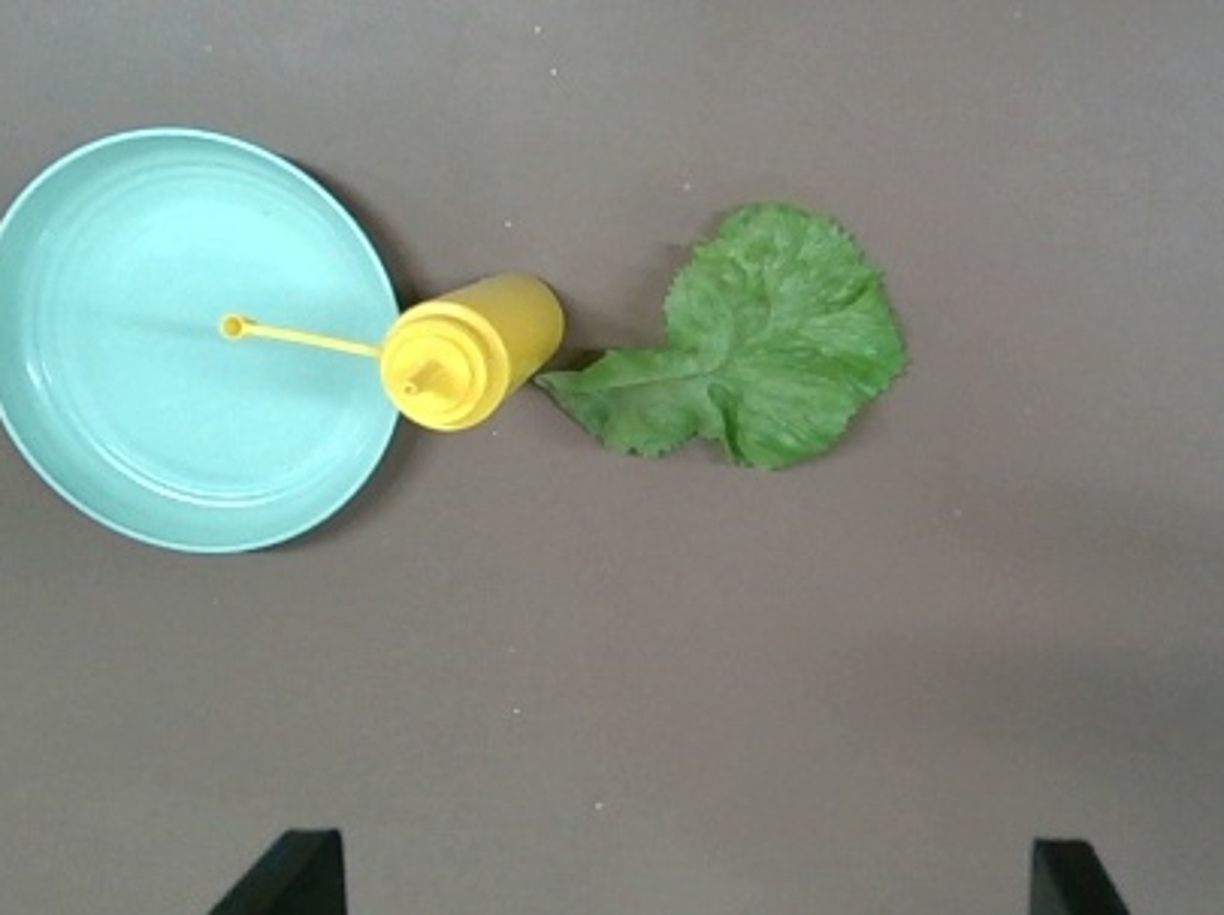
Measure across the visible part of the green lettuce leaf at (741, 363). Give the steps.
True size ≈ 14.1 cm
Edges: (637, 453), (862, 261)
Size in the image = sqrt((862 - 637)^2 + (453 - 261)^2) = 296 px
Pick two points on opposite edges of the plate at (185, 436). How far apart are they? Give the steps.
True size ≈ 19.9 cm
Edges: (187, 131), (187, 551)
Size in the image = 551 - 131 = 420 px
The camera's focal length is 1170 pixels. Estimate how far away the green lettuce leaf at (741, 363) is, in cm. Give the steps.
Depth = focal length * true size / size in the image = 1170 * 14.1 / 296 = 55.7 cm
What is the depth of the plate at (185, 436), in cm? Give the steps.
Depth = focal length * true size / size in the image = 1170 * 19.9 / 420 = 55.4 cm
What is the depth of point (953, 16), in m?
0.531
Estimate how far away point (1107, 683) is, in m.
0.597
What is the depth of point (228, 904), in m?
0.129
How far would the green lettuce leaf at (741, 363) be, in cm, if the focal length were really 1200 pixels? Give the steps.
Depth = focal length * true size / size in the image = 1200 * 14.1 / 296 = 57.2 cm
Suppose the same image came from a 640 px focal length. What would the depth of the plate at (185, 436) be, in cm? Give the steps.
Depth = focal length * true size / size in the image = 640 * 19.9 / 420 = 30.3 cm
